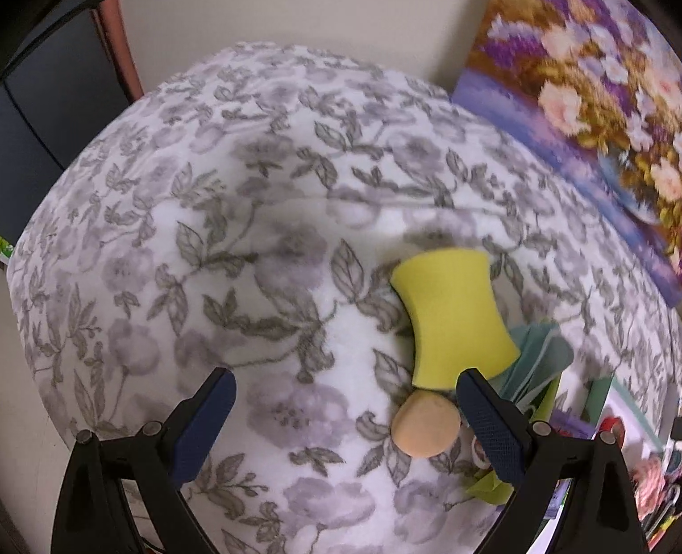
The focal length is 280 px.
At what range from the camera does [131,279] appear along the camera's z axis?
0.682ft

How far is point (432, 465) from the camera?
164mm

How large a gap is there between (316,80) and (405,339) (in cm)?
38.2

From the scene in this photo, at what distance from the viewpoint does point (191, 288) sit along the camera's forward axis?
208 millimetres

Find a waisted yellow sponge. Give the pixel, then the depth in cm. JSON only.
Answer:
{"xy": [455, 315], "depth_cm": 17.2}

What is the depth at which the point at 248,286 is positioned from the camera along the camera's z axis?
0.211 m

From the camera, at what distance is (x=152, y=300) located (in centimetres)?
20.2

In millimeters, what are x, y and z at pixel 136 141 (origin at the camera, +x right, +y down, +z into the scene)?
(-303, -209, 288)

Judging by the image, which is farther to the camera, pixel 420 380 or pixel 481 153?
pixel 481 153

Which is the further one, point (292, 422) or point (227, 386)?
point (292, 422)

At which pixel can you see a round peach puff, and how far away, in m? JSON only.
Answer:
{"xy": [426, 427], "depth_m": 0.163}

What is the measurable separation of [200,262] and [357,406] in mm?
176

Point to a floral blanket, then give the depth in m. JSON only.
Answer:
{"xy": [221, 219], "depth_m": 0.233}

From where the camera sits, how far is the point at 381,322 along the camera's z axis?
0.676 feet

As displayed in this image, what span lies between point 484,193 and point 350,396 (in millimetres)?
248

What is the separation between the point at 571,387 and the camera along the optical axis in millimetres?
186

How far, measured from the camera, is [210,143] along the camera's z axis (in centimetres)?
27.7

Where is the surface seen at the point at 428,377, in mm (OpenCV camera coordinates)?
(56, 64, 160)

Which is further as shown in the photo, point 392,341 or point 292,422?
point 392,341

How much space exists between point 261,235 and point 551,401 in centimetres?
26.6
